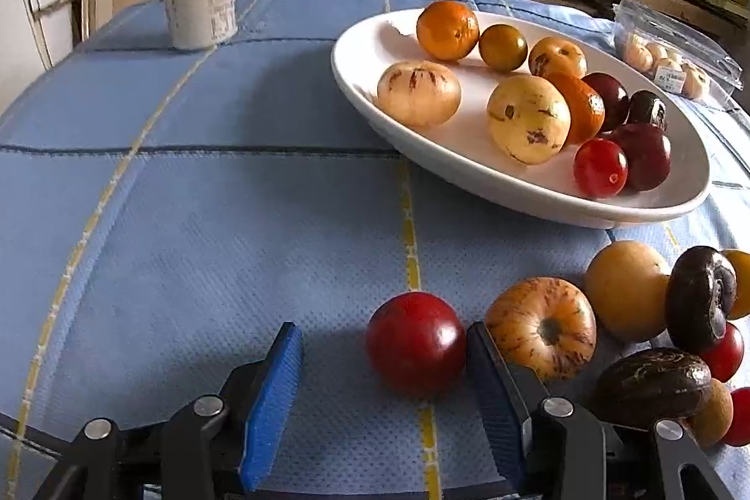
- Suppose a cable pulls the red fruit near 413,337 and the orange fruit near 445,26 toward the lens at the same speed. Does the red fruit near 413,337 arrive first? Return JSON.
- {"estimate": "yes"}
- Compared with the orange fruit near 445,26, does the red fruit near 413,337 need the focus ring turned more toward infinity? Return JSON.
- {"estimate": "no"}
